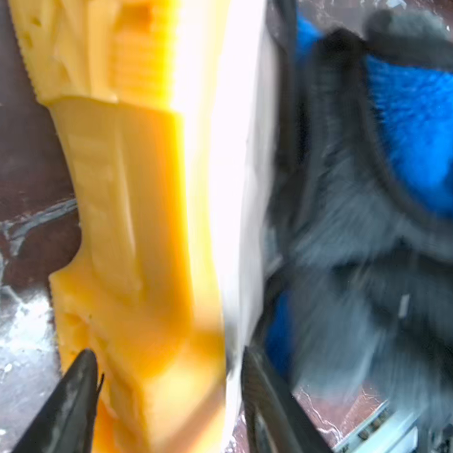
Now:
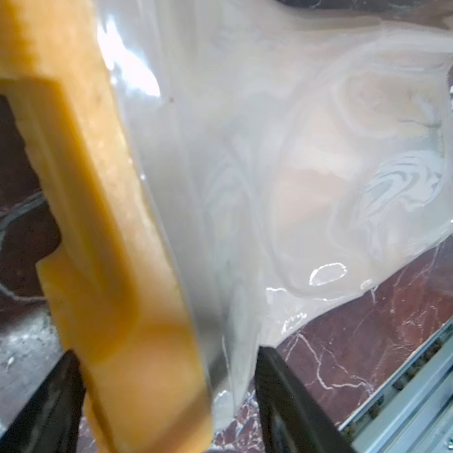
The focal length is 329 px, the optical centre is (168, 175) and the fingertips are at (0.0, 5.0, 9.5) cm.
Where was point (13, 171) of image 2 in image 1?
[42, 179]
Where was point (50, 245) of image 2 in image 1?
[65, 257]
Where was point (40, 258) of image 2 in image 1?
[55, 269]
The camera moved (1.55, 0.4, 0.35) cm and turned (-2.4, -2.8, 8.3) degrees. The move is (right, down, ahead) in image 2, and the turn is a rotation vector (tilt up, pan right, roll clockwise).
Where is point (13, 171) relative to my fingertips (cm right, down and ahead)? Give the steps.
Match in image 1: (42, 179)
Lens distortion: small
Without the rotation = (42, 179) rotated by (2.4, 2.8, -8.3) degrees = (61, 182)
Parallax in x = 61 - 13 = 48 px
Pixels from centre = 61 - 168 = -107 px
Depth = (focal length * move right - pixels from centre * move ahead) / parallax = (329 * 1.55 - (-107) * 0.35) / 48 = (509.95 - (-37.45)) / 48 = 547.4 / 48 = 11.4 cm
Right of the camera = (x - centre x) * depth / focal length = (13 - 168) * 11.4 / 329 = -5.4 cm
Down from the camera = (y - centre y) * depth / focal length = (171 - 175) * 11.4 / 329 = -0.1 cm
Offset = (right, down, depth) - fingertips = (-5.4, -0.1, 11.4) - (0.0, 5.0, 9.5) = (-5.4, -5.1, 1.9) cm
Is that point where the fingertips would close? no
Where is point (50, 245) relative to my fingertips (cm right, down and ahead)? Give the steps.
Match in image 1: (65, 257)
Lens distortion: small
Without the rotation = (65, 257) rotated by (2.4, 2.8, -8.3) degrees = (95, 254)
Parallax in x = 95 - 50 = 45 px
Pixels from centre = 95 - 168 = -73 px
Depth = (focal length * move right - pixels from centre * move ahead) / parallax = (329 * 1.55 - (-73) * 0.35) / 45 = (509.95 - (-25.55)) / 45 = 535.5 / 45 = 11.9 cm
Right of the camera = (x - centre x) * depth / focal length = (50 - 168) * 11.9 / 329 = -4.3 cm
Down from the camera = (y - centre y) * depth / focal length = (245 - 175) * 11.9 / 329 = 2.5 cm
Offset = (right, down, depth) - fingertips = (-4.3, 2.5, 11.9) - (0.0, 5.0, 9.5) = (-4.3, -2.5, 2.4) cm
Is that point where the fingertips would close? no
